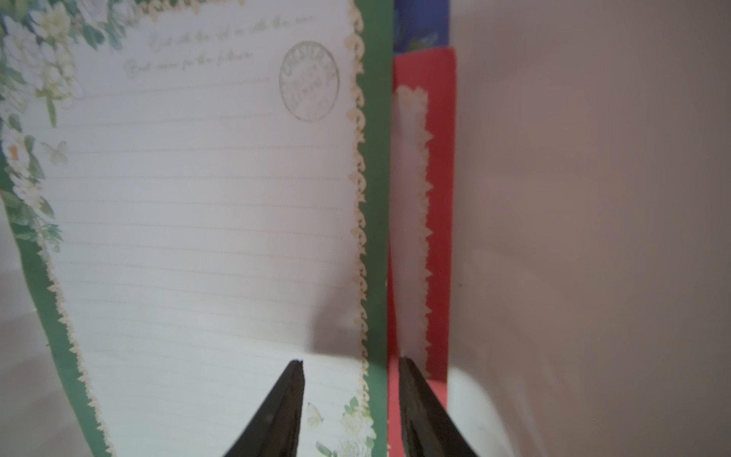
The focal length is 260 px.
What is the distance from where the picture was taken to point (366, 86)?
0.077 meters

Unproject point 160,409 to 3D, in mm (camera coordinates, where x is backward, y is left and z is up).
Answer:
(-142, 108, -95)

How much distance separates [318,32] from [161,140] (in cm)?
6.9

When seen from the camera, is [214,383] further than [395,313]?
Yes

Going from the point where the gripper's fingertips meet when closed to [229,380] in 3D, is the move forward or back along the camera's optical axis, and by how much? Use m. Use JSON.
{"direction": "forward", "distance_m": 0.030}

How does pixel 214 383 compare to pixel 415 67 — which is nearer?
pixel 415 67

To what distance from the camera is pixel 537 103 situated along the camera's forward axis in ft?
0.226

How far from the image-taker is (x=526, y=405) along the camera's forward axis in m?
0.096

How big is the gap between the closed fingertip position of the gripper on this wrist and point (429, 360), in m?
0.030

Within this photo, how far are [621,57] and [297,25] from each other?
8.6 cm

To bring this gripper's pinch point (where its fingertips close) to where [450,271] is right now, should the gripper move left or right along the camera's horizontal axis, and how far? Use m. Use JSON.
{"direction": "right", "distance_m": 0.033}

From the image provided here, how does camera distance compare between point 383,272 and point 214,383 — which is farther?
point 214,383

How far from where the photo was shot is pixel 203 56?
0.275 feet

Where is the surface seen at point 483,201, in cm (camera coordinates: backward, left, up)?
(-7.9, -4.1, 0.8)

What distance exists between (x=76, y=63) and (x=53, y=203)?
2.40 inches

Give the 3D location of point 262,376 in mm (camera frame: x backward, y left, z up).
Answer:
(-121, 43, -65)

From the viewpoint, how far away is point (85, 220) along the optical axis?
114 millimetres

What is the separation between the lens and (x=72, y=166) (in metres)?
0.108

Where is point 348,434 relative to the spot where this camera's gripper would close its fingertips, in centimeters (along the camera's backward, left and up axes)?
(-2.4, 0.3, -3.9)

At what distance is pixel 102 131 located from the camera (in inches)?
3.94

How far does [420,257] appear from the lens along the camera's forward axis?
0.293ft

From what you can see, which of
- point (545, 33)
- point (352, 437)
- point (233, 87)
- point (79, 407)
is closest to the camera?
point (545, 33)

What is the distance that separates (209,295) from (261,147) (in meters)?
0.067

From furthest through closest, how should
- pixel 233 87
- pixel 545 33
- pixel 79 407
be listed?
pixel 79 407, pixel 233 87, pixel 545 33

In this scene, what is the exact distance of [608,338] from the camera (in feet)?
0.279

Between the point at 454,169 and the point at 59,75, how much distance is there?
0.490 ft
